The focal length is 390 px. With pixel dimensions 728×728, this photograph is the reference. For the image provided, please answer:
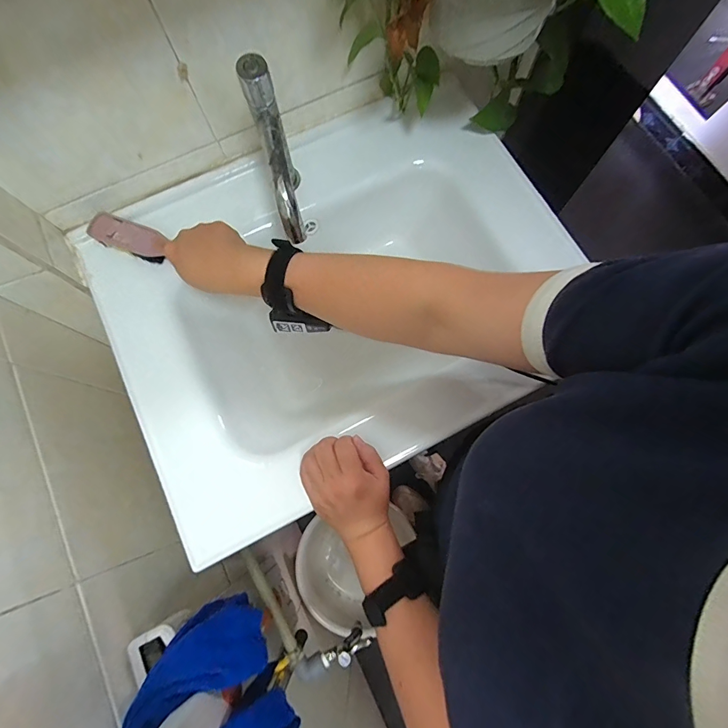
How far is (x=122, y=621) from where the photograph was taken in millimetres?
410

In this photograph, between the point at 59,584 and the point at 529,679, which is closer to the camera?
the point at 529,679

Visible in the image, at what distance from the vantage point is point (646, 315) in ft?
0.70

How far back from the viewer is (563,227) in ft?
1.76

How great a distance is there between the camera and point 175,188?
0.55 meters

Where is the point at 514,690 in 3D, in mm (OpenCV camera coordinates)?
(78, 171, 204)

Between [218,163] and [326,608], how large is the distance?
1.05m

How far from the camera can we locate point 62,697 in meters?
0.31

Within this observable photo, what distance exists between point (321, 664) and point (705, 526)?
2.319 ft

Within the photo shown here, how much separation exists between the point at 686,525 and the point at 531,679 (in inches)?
4.28

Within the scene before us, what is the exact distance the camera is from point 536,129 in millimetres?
651

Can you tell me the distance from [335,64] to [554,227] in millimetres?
360

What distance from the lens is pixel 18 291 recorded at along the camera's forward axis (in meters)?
0.49

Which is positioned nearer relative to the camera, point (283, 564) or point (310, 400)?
point (310, 400)

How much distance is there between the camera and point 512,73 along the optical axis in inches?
22.22

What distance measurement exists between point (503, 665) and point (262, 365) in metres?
0.46

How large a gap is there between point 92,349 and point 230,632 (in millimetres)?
467

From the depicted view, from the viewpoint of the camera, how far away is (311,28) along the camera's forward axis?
45.1 centimetres

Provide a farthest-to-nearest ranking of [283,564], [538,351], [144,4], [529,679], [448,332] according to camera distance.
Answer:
1. [283,564]
2. [144,4]
3. [448,332]
4. [538,351]
5. [529,679]

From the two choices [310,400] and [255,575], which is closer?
[310,400]

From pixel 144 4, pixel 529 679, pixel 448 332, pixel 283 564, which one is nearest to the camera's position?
pixel 529 679

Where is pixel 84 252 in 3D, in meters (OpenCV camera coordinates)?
(-0.378, -0.150, 0.529)

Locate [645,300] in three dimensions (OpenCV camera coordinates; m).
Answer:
(0.156, -0.035, 0.217)
